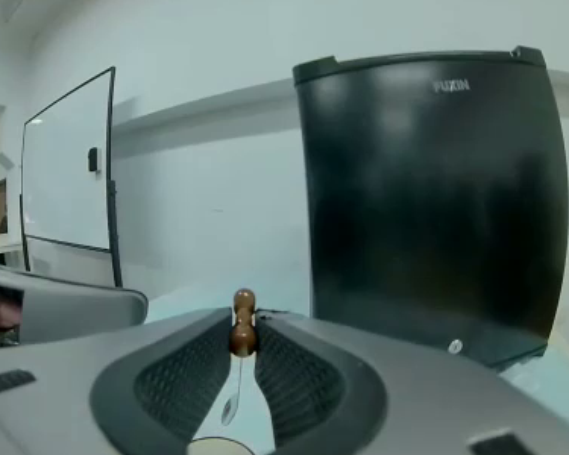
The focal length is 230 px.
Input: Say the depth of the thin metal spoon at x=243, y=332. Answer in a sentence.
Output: The depth is 10.5 centimetres.
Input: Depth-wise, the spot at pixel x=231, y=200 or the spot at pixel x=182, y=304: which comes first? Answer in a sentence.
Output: It's the spot at pixel x=182, y=304.
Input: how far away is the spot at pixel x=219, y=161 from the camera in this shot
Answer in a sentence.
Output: The depth is 100.6 centimetres.
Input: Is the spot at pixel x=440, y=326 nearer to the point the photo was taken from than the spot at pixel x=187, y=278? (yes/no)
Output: yes
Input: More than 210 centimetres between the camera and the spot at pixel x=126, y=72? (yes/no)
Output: no
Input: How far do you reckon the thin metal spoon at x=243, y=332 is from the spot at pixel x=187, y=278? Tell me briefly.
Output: Straight line: 116.0 centimetres.
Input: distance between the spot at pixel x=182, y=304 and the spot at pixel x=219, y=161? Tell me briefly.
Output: Straight line: 66.8 centimetres.
